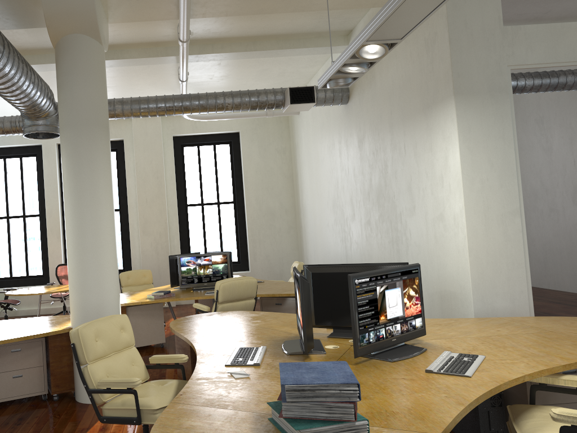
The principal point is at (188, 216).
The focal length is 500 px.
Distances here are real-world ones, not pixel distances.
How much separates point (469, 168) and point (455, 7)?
1572 millimetres

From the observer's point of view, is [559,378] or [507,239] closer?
[559,378]

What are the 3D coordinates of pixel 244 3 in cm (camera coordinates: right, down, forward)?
(63, -238, 559)

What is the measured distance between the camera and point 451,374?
272 centimetres

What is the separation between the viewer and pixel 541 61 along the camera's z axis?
4.85 metres

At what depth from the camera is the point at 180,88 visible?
8.31 meters

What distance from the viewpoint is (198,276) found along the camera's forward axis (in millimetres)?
7659

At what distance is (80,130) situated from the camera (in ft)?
16.5

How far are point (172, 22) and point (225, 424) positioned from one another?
18.6ft

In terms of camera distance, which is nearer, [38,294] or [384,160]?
[384,160]

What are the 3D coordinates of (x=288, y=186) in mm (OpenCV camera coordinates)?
(2349, -694, 11724)

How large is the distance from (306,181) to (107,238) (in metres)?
6.43

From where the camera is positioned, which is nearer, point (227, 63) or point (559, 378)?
point (559, 378)

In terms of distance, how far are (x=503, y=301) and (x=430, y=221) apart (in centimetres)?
109

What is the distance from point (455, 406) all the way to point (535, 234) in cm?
1019

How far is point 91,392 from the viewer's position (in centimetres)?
343

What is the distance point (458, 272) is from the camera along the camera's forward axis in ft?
16.3

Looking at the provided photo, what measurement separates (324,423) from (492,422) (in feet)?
7.00

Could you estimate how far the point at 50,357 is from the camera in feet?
16.6

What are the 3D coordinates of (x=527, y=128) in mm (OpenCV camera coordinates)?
(7105, -1851, 10491)

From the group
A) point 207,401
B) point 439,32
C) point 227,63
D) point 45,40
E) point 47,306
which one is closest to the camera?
point 207,401

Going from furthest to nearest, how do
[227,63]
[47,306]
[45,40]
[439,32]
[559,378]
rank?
[47,306]
[227,63]
[45,40]
[439,32]
[559,378]

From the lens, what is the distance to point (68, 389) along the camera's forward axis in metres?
5.12
